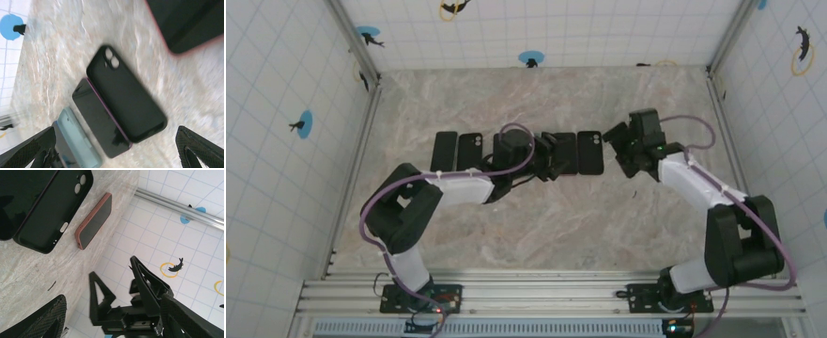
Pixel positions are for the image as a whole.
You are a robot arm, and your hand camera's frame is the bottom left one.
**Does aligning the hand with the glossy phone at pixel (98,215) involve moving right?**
nope

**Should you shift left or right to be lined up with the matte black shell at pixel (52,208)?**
I'd say left.

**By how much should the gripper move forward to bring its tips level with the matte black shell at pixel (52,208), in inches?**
I'd say 5.0 inches.

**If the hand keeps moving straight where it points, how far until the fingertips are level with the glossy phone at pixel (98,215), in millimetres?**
Looks like 258 millimetres.

